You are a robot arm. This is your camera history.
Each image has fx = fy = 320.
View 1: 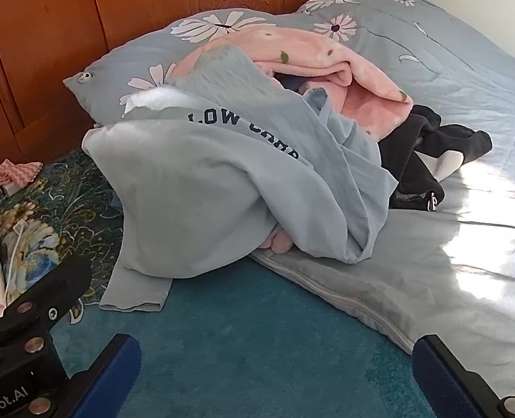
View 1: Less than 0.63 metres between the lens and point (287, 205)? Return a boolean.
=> True
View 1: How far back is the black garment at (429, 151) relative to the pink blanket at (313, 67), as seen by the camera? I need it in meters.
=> 0.095
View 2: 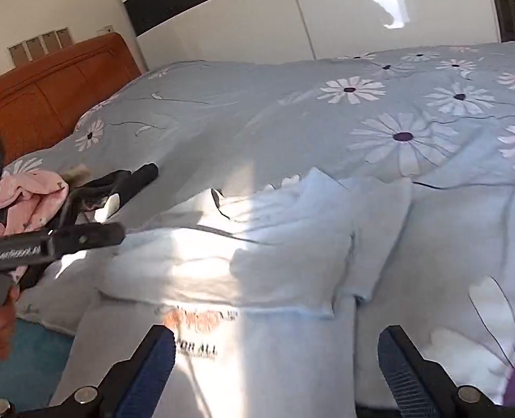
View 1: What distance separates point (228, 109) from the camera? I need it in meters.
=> 0.282
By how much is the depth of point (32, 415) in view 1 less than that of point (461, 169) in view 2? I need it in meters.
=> 0.276
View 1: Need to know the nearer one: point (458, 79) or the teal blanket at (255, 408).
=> teal blanket at (255, 408)
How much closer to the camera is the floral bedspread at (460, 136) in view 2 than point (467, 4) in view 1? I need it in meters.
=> 0.725
